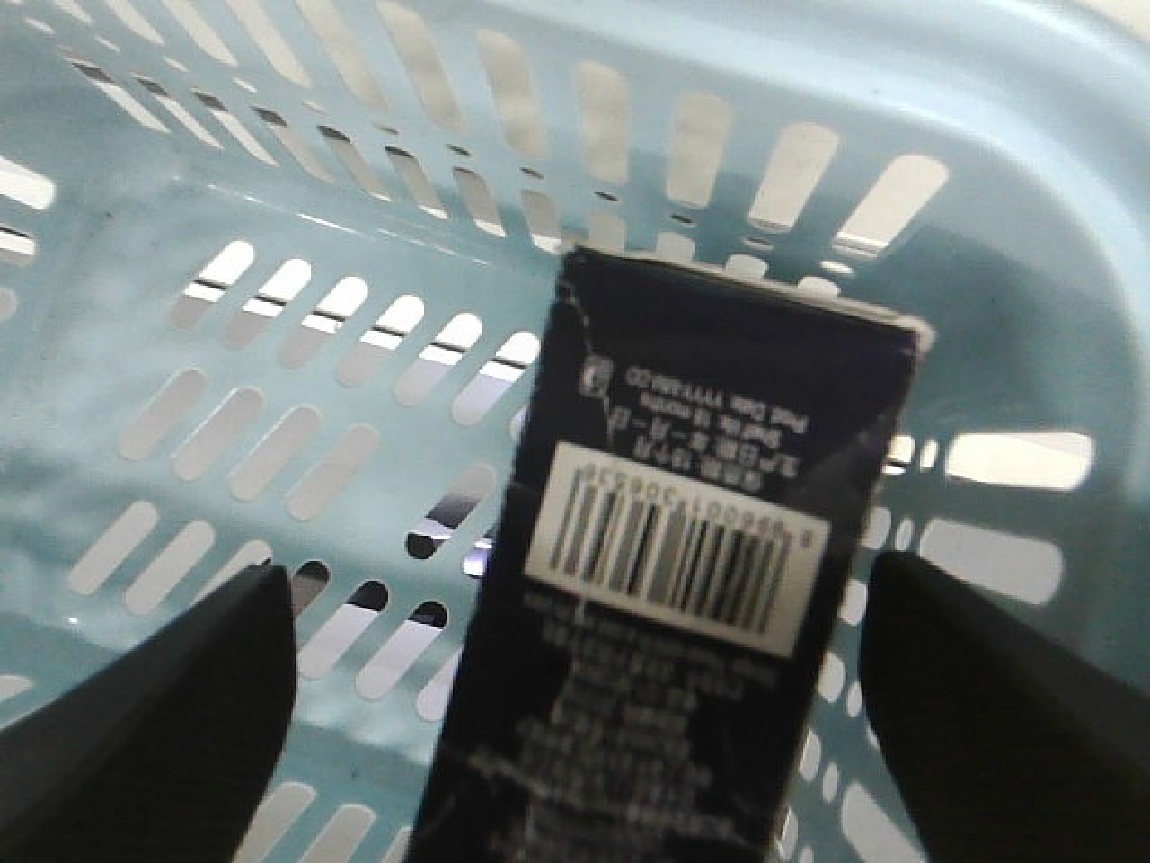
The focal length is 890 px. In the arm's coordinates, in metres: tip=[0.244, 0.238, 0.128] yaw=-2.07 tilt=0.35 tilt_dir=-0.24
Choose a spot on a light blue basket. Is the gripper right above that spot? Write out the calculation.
Light blue basket: at (937, 160)
Where the gripper would land: (574, 622)
Offset right in the image ≈ 0.049 m
Offset up in the image ≈ 0.064 m
Image right, in the arm's axes = (cos(yaw), sin(yaw)) = (cos(-2.07), sin(-2.07)) = (-0.479, -0.878)
Image up, in the arm's axes = (-sin(yaw), cos(yaw)) = (0.878, -0.479)
Move = offset right * image right + offset up * image up = 0.049 * (-0.479, -0.878) + 0.064 * (0.878, -0.479) = (0.033, -0.074) m
New position = tip + move = (0.244, 0.238) + (0.033, -0.074) = (0.277, 0.164) m
Distance to move = sqrt(0.033^2 + (-0.074)^2) = 0.081 m
Lined up (within 0.02 m)? 0.081 >= 0.02, so no
